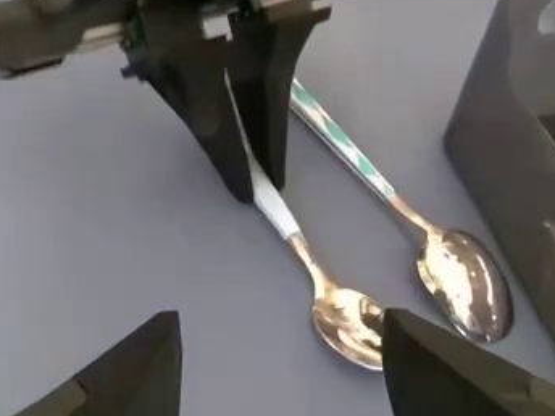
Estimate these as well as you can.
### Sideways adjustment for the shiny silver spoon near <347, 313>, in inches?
right 1.6 inches

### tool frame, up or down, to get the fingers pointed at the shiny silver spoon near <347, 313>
down

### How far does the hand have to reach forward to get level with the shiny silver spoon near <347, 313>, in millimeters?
about 102 millimeters

